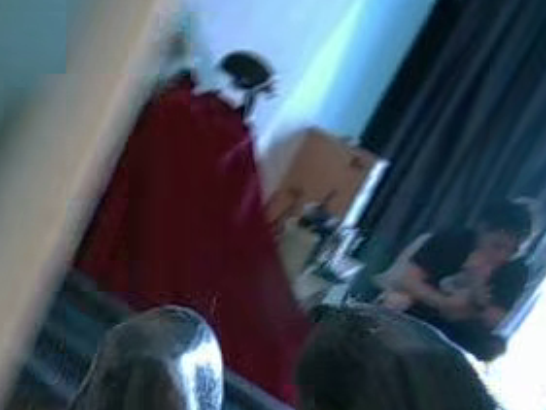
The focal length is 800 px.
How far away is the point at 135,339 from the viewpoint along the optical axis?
0.08 metres

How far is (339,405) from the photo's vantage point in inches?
3.05

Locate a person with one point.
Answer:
(451, 273)

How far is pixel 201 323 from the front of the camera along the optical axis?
0.09m

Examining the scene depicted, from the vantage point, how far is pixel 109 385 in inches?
2.84
